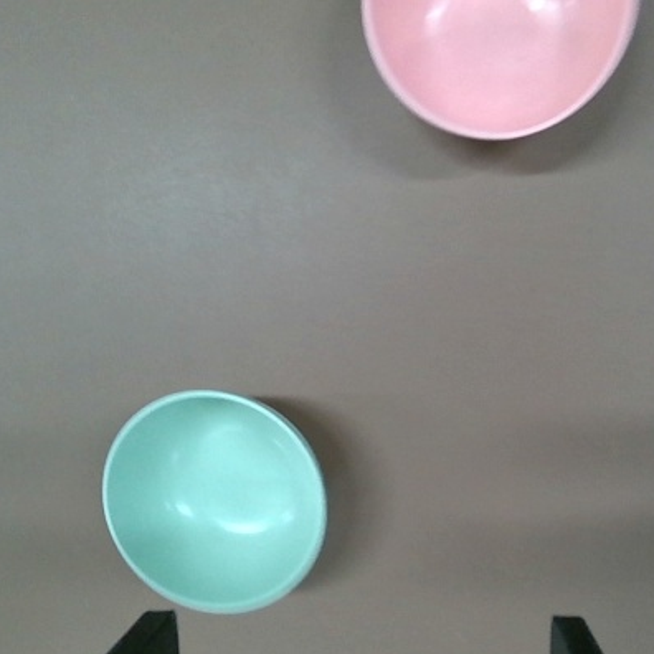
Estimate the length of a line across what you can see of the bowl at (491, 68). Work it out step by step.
Physical span: about 11.8 cm
Edges: (379, 69), (615, 69)
Span in the image = 615 - 379 = 236 px
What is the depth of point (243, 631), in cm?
44.8
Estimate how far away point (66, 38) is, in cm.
39.2
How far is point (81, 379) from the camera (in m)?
0.428
